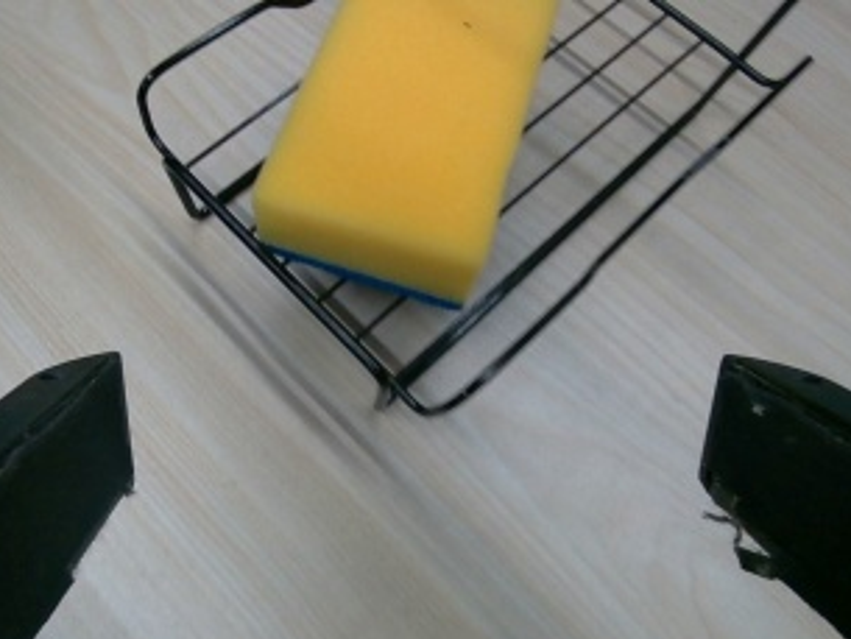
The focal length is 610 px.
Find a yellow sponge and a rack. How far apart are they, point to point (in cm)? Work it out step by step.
Yellow sponge: pixel (378, 193), depth: about 17.4 cm
Rack: pixel (640, 71), depth: about 27.9 cm
Offset across the image: about 14.9 cm
Depth offset = 27.9 - 17.4 = 10.5 cm
Distance = sqrt(offset across the image^2 + depth offset^2) = sqrt(14.9^2 + 10.5^2) = 18.2 cm
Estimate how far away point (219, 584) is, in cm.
19.9
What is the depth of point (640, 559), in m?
0.204
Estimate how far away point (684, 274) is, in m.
0.242
